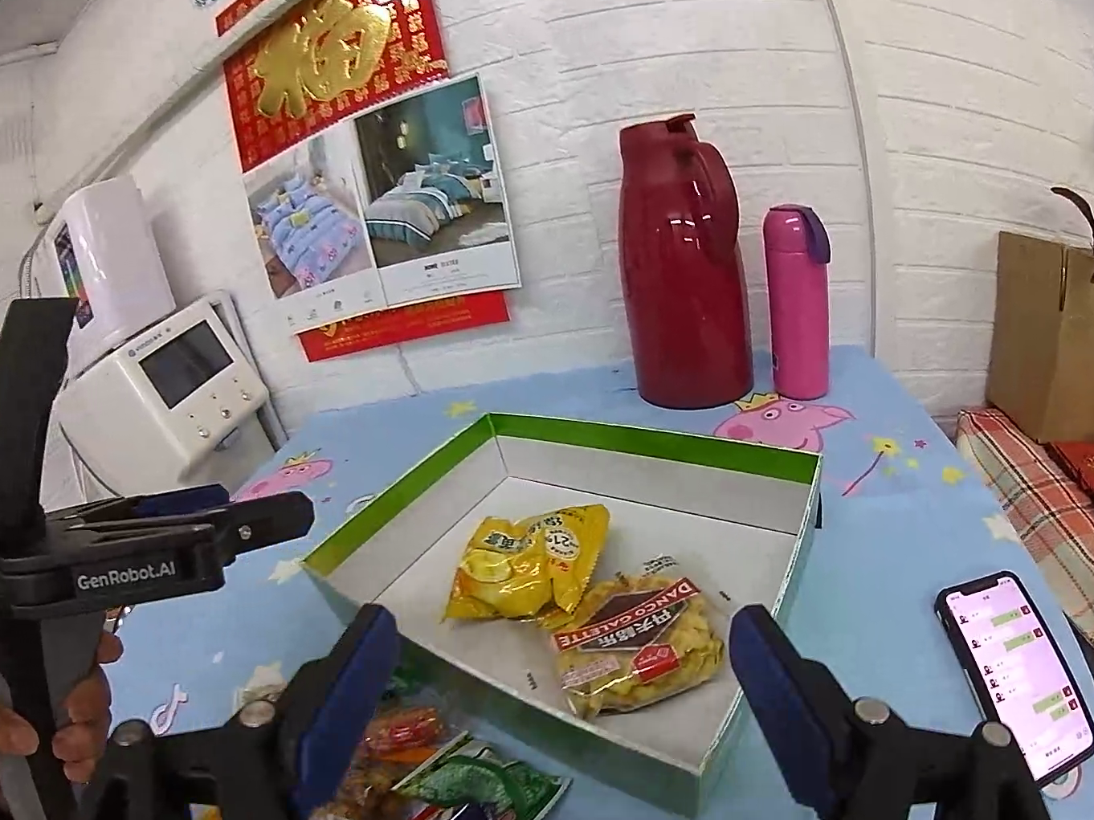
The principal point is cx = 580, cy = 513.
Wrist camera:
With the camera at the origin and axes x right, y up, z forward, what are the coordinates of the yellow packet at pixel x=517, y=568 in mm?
[-25, -53, 294]
